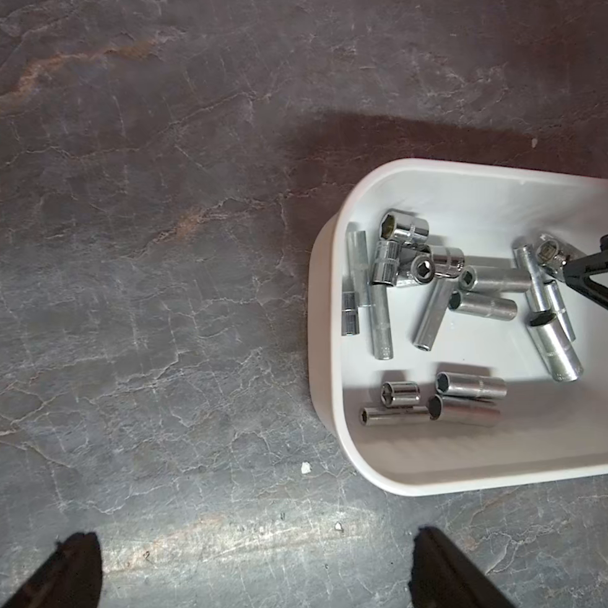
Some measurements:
Query: if the hand moves 0.1 metres straight ahead, does it still fall short of the slim socket seen at column 550, row 338
(A) No
(B) Yes
Result: B
Query: What is the fingertip distance to the white storage box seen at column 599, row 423?
(A) 0.319 metres
(B) 0.149 metres
Result: A
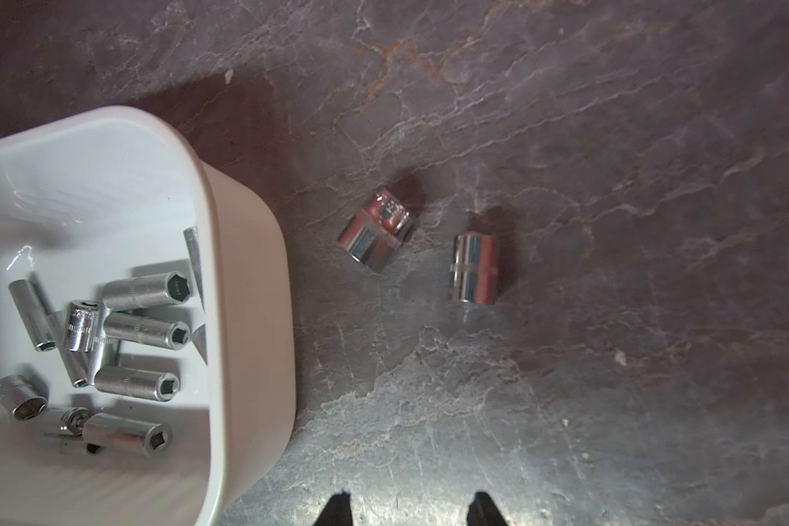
Query: if the hand moves 0.08 metres straight ahead, does it still fall short of the slim socket seen at column 32, row 310
(A) No
(B) Yes
Result: B
Query: What is the fingertip distance to the short socket seen at column 14, row 392?
(A) 0.490 metres
(B) 0.284 metres
Result: B
